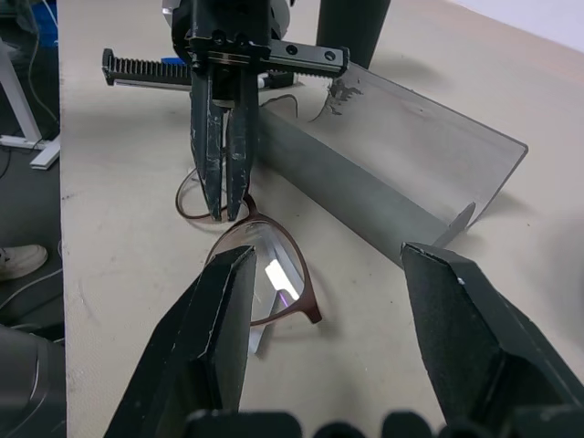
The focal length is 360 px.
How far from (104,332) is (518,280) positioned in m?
0.212

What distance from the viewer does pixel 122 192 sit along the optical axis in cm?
21.3

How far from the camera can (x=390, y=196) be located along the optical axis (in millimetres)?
188

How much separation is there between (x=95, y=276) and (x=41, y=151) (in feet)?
4.492

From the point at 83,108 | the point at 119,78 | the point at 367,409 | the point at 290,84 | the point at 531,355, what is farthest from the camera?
the point at 290,84

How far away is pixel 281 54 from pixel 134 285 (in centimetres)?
13.1

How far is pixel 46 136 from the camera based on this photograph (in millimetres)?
1290

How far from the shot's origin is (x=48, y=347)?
1.156 ft

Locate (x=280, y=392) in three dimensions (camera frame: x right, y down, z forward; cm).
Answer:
(-0.2, 6.8, 13.9)

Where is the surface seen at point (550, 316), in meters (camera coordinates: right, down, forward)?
(0.138, 0.051, 0.183)

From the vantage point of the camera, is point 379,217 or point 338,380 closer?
point 338,380

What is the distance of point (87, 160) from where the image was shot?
233 mm

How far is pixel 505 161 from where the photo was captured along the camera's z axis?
21.2 centimetres

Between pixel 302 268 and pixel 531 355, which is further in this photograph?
pixel 302 268

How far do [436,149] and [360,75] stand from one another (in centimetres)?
8.0

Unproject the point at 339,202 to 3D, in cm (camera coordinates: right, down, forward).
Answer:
(3.0, -0.9, 19.8)

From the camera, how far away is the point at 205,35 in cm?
15.6

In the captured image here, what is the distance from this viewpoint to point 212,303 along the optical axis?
7.1cm

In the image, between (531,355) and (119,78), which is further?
(119,78)

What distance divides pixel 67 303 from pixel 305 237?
0.119m

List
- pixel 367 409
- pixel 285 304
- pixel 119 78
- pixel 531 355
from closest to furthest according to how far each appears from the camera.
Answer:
pixel 531 355 → pixel 367 409 → pixel 285 304 → pixel 119 78

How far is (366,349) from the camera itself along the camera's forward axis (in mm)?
157

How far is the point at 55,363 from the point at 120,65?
0.306 metres
